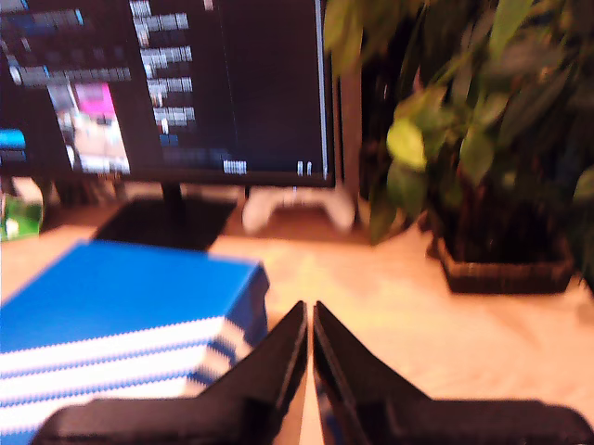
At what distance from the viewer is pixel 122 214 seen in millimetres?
664

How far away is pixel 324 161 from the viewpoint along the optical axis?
43.7 cm

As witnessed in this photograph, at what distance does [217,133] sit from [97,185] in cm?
35.3

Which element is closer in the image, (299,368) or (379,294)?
(299,368)

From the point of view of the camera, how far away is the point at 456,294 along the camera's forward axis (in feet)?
1.52

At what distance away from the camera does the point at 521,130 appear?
1.126 ft

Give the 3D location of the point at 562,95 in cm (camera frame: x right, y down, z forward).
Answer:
(20.3, -9.9, 33.1)

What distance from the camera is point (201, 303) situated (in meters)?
0.32

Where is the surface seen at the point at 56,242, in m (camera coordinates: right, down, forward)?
(-0.363, 0.030, 0.627)

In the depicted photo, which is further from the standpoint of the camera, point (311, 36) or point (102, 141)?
point (102, 141)

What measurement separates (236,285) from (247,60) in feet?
0.72

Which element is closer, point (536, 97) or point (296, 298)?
point (536, 97)

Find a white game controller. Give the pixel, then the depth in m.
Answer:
[258, 211], 0.594 m

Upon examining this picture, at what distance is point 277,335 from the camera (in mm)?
105

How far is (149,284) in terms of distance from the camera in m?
0.35

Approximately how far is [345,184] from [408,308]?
0.20 metres

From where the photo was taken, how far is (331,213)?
588mm

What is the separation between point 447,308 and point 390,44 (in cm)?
29.6

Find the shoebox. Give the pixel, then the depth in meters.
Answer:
(122, 315), 0.318 meters

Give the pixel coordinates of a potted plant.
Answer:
(482, 148)
